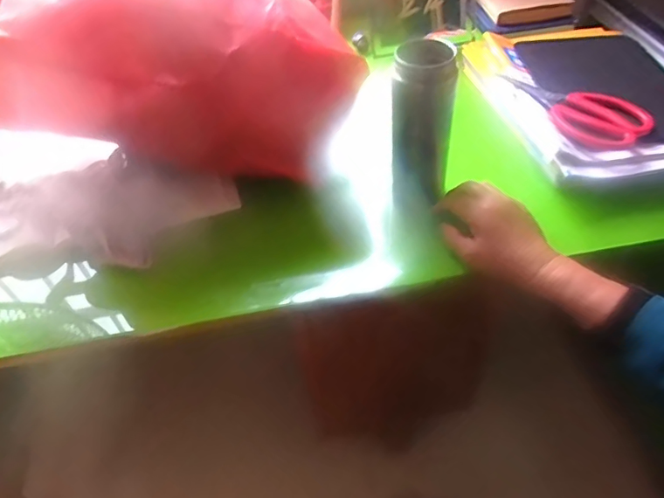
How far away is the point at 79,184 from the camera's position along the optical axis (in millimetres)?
600

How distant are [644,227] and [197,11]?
53.9 centimetres

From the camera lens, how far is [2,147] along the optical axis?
0.656 metres

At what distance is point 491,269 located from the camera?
492 millimetres

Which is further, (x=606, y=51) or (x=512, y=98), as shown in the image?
(x=606, y=51)

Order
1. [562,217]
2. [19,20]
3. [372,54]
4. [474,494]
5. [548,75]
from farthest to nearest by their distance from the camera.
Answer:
[474,494]
[372,54]
[548,75]
[562,217]
[19,20]

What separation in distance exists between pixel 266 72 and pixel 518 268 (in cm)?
30.8

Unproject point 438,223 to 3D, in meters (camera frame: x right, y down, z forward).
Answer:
(0.113, -0.027, 0.541)

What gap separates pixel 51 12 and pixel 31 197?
246mm

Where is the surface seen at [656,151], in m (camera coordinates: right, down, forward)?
(0.368, -0.110, 0.566)

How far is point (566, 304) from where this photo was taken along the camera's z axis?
46.7 centimetres

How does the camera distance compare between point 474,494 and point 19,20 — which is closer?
point 19,20

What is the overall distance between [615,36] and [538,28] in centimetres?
11.2

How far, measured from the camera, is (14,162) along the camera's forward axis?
0.668 meters

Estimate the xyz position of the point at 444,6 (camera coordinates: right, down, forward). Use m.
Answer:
(0.182, -0.390, 0.824)

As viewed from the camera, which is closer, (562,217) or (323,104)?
(323,104)

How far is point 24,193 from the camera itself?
24.39 inches

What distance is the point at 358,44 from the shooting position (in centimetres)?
90.4

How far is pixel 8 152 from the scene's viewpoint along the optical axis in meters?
0.661

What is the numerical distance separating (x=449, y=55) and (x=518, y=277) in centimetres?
22.1

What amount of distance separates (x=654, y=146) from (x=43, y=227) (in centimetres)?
69.1

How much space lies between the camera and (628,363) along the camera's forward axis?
1.441ft

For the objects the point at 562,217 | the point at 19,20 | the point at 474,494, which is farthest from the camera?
the point at 474,494
